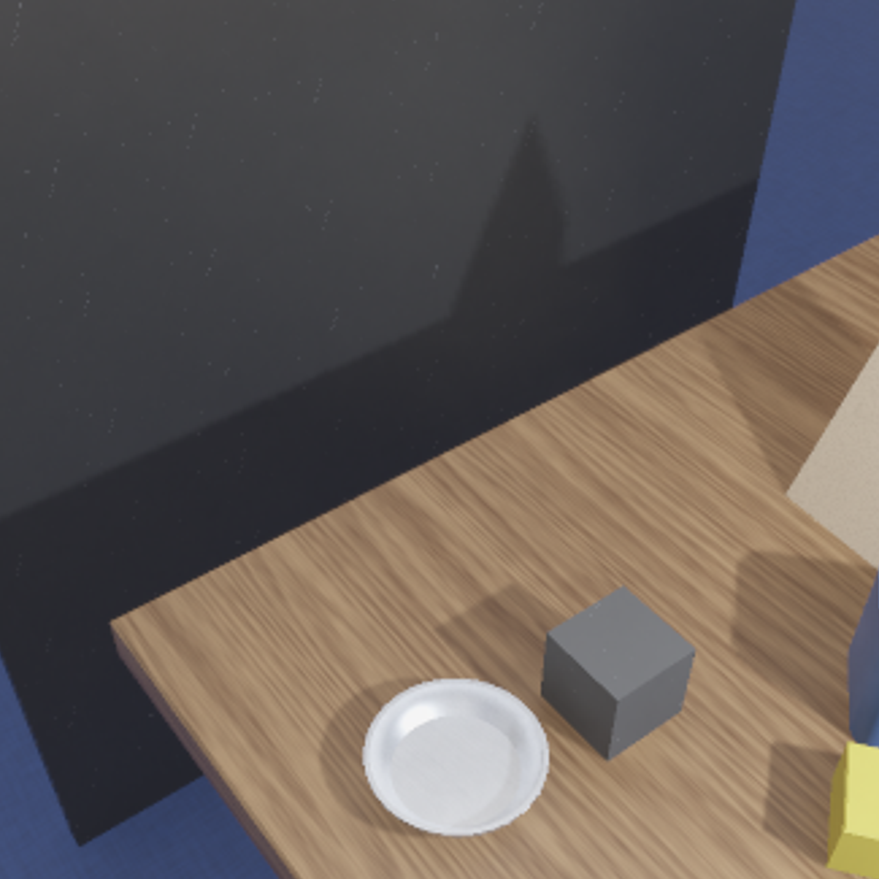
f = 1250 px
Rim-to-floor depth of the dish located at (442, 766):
1.3 centimeters
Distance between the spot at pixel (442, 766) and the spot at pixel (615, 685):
8.6 centimeters
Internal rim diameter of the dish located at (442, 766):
7.6 centimeters
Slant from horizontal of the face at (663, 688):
89°
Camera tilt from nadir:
48°
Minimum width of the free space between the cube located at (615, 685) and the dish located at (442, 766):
1.8 centimeters
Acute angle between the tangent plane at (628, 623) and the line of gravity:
90°
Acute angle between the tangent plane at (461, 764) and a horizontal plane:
0°
